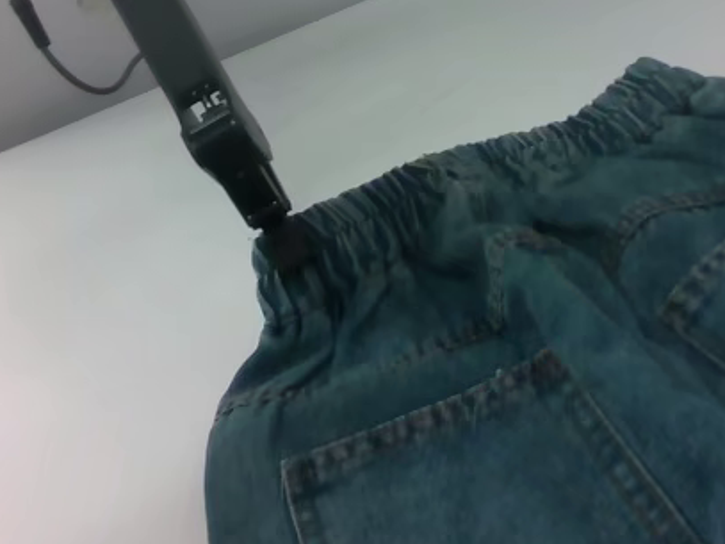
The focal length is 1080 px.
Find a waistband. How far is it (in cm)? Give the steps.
Position in the image: (358, 230)
Opposite edges: (259, 288), (679, 67)
Apparent size = √((679 − 259)² + (288 − 67)²) = 475 px
Actual size ≈ 23.3 cm
Distance = focal length × actual size / apparent size = 1080 × 23.3 / 475 = 53.0 cm
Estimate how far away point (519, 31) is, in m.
0.71
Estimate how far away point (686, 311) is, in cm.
41.9
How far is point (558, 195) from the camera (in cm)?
49.8
